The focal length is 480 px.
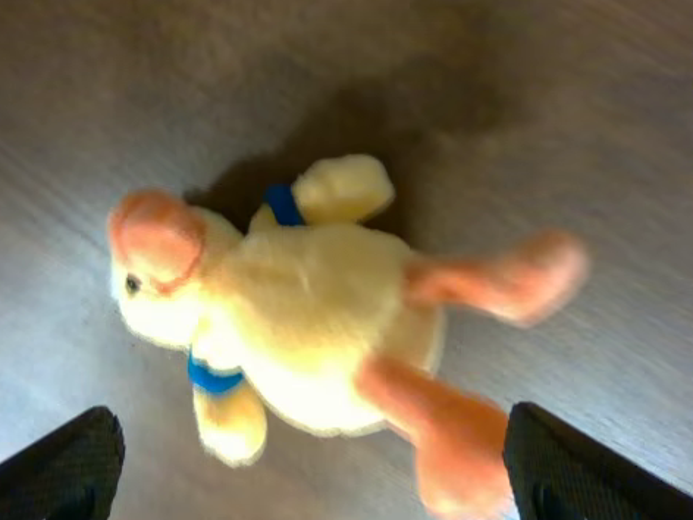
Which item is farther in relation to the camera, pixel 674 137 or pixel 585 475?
pixel 674 137

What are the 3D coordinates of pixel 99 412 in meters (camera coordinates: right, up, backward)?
(-0.046, -0.029, -0.086)

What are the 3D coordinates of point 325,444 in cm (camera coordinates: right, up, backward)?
(-1.0, -8.4, -21.7)

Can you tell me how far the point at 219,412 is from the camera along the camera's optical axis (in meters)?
0.159

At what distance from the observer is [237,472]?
0.781 ft

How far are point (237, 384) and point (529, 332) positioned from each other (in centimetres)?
10.5

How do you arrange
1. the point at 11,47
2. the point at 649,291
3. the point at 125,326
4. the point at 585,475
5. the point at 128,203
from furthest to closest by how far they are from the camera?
the point at 125,326 → the point at 11,47 → the point at 649,291 → the point at 128,203 → the point at 585,475

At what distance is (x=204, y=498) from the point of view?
0.826ft

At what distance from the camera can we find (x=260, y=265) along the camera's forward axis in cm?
13.6

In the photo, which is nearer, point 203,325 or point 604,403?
point 203,325

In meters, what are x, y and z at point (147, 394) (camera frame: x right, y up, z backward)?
(-0.100, -0.068, -0.234)

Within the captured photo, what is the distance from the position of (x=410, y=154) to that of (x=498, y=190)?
0.031m

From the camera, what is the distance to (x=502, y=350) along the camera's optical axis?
0.180 metres

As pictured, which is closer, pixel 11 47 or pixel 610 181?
pixel 610 181

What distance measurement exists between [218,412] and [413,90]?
0.408ft

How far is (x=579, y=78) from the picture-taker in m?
0.143

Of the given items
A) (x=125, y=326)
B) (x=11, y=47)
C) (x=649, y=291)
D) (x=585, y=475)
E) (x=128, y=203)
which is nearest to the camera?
(x=585, y=475)

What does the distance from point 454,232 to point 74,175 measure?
0.159 metres

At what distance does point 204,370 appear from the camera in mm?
152

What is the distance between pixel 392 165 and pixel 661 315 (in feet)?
0.334

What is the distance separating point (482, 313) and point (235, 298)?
0.091 meters

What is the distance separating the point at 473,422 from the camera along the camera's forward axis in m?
0.114

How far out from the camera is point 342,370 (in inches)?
5.06
